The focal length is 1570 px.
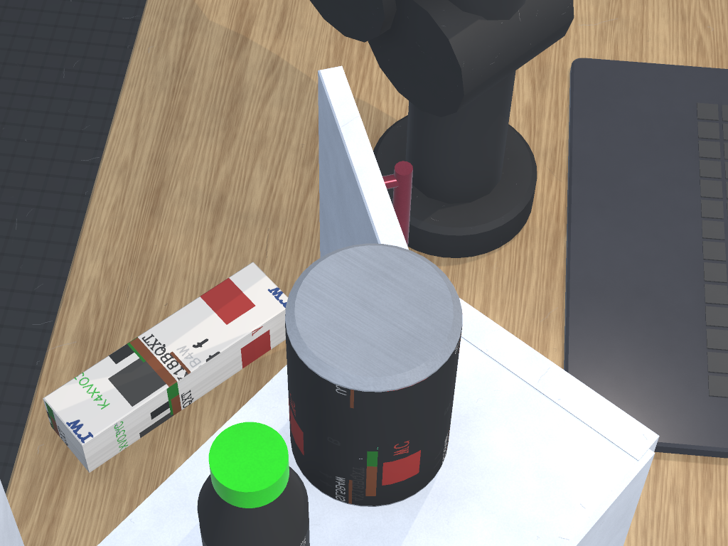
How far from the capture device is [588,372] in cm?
106.7

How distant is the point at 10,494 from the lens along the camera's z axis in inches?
40.18

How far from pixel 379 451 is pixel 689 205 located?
21.47 inches

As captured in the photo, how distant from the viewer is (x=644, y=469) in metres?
0.74

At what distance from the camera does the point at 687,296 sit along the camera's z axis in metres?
1.10

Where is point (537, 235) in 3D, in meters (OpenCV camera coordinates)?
(0.127, -0.027, 1.149)

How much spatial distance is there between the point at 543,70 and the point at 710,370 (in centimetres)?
30.1

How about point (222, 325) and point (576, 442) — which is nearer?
point (576, 442)

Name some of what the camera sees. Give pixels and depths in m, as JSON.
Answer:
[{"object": "box", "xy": [168, 367], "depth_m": 1.034}, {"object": "bottle", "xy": [252, 491], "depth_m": 0.583}]

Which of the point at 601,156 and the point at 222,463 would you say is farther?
the point at 601,156

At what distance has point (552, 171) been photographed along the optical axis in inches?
46.62

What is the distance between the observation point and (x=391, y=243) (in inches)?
31.85

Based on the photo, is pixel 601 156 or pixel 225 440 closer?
pixel 225 440

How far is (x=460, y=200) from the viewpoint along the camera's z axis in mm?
1118

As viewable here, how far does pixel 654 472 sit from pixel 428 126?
0.904 feet

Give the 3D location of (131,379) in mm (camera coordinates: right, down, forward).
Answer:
(-152, 69, 1028)

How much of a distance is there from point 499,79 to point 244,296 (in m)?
0.23

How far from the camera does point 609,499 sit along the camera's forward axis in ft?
2.38
